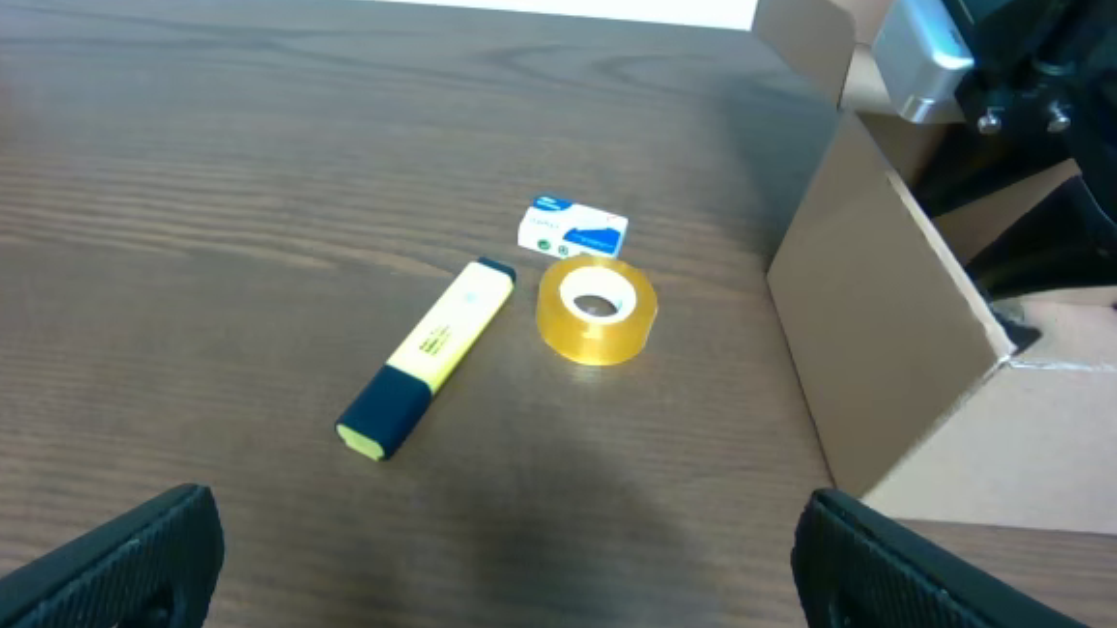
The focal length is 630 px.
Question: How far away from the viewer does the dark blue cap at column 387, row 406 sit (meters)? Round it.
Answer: 0.25 m

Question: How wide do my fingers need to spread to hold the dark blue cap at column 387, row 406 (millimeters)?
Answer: 24 mm

